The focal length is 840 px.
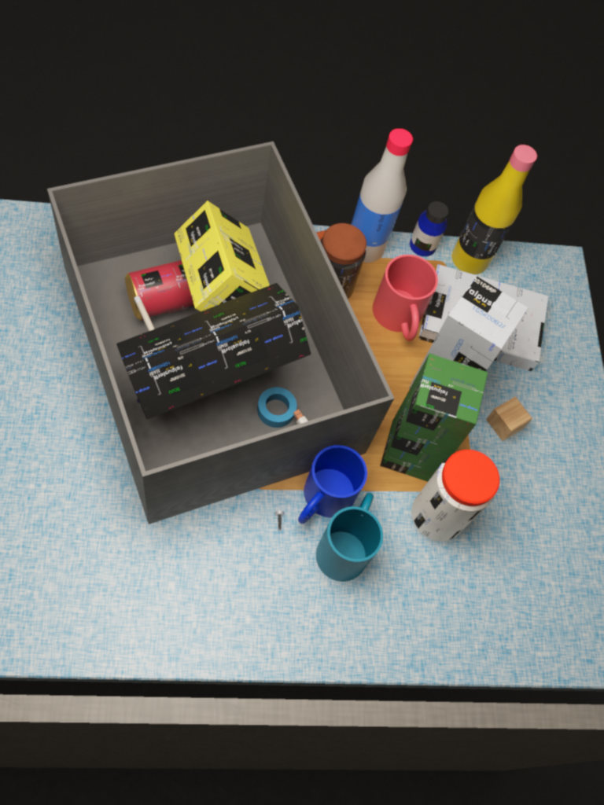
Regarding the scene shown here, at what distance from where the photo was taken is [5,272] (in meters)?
1.17

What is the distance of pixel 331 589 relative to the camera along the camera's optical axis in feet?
3.40

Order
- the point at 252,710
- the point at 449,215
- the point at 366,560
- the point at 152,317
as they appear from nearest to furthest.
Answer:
the point at 252,710, the point at 366,560, the point at 152,317, the point at 449,215

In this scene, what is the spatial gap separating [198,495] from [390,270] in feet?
1.39

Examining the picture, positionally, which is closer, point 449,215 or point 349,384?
point 349,384

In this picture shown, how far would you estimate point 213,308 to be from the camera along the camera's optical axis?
100.2cm

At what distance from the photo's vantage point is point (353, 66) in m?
2.32

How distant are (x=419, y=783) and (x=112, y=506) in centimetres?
88.4

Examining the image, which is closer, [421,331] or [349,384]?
[349,384]

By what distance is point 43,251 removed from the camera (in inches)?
46.96

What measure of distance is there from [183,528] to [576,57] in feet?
6.78

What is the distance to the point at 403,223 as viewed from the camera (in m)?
2.10

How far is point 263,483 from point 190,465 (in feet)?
0.57

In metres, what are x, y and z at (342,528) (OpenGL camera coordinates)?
(0.051, -0.159, -1.052)

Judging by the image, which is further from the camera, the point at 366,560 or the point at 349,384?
the point at 349,384

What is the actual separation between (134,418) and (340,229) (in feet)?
1.24

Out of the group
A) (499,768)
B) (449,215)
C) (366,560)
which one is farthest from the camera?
(449,215)

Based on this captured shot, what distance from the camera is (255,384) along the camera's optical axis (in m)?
1.14

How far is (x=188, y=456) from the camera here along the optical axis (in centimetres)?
108.3

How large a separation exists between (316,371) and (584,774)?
39.58 inches

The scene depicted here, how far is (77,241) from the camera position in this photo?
1.14 meters

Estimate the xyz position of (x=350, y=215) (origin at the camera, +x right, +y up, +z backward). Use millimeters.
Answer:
(121, 468, -2094)

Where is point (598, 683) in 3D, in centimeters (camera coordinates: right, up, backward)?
(36.5, -34.6, -102.7)
